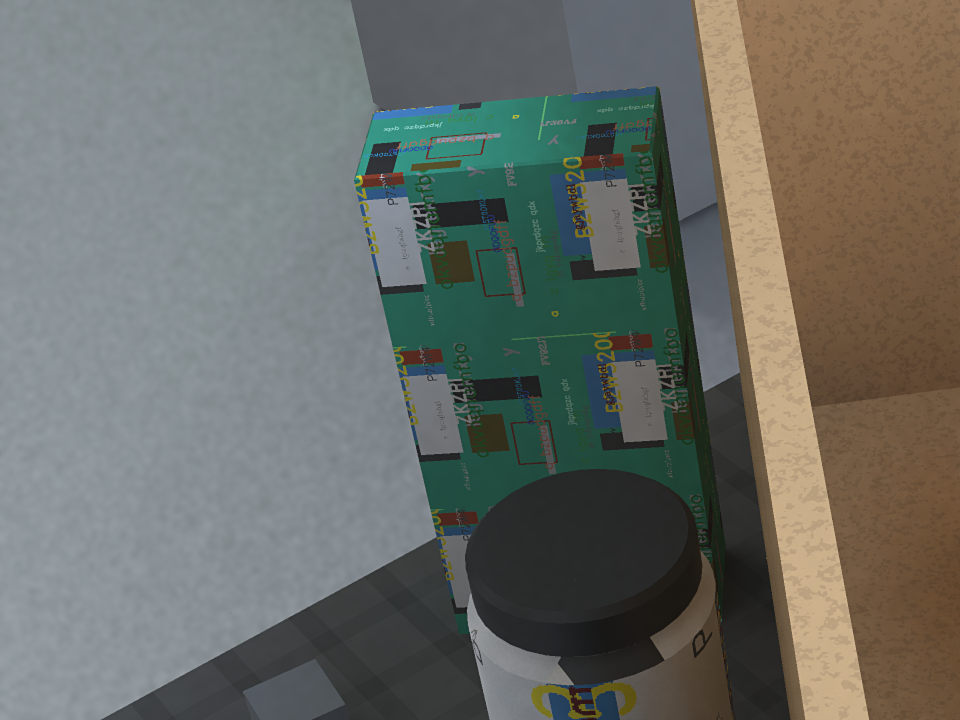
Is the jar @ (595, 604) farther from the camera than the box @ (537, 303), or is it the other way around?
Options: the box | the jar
the box
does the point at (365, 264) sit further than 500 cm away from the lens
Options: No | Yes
No
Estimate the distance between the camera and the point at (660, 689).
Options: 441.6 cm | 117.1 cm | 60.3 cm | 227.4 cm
60.3 cm
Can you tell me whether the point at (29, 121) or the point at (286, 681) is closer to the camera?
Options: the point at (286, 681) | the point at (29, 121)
the point at (286, 681)
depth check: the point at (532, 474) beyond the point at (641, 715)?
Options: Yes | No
Yes
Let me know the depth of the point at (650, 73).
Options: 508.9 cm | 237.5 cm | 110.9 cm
237.5 cm
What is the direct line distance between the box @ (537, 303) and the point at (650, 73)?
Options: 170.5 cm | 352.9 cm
170.5 cm
